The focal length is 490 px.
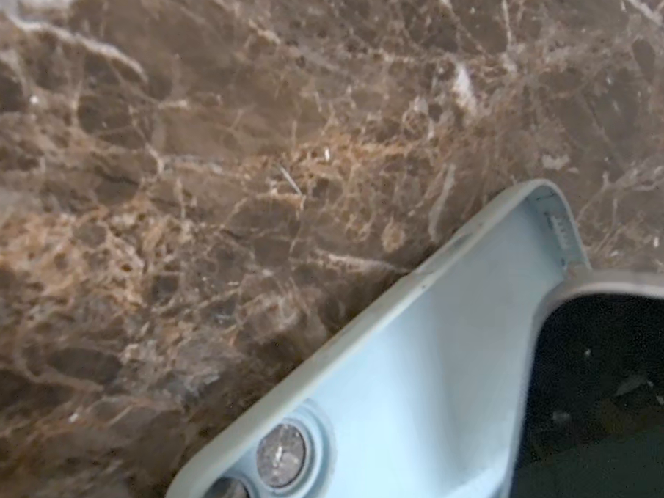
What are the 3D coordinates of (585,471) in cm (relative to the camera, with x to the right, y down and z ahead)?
(5.0, 4.3, 10.7)

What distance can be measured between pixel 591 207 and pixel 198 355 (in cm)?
15.7

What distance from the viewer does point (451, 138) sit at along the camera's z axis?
0.157 m

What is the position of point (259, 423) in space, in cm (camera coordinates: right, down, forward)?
(-1.6, 3.5, 10.1)

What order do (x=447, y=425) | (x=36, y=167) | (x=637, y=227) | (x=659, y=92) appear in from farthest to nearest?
(x=659, y=92), (x=637, y=227), (x=447, y=425), (x=36, y=167)

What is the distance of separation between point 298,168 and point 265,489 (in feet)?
0.231

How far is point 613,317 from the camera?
0.328 feet

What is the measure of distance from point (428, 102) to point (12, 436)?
0.433ft

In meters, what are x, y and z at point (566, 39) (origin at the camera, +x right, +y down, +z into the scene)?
(0.080, -0.068, 0.200)

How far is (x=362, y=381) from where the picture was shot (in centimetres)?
12.3

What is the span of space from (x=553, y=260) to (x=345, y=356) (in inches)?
3.67

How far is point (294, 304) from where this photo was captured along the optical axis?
117 mm

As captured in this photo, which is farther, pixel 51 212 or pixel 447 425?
pixel 447 425

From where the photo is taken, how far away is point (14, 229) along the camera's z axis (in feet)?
0.269

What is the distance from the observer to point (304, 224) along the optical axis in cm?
12.1

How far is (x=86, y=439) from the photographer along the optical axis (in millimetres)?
84

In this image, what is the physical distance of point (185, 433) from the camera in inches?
3.80

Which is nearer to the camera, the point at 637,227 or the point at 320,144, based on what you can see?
the point at 320,144

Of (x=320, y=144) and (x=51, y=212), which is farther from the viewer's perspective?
(x=320, y=144)

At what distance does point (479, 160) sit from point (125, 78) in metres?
0.107

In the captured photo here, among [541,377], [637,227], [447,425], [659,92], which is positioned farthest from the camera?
[659,92]

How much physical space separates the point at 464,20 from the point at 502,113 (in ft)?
0.096

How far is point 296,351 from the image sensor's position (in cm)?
11.5
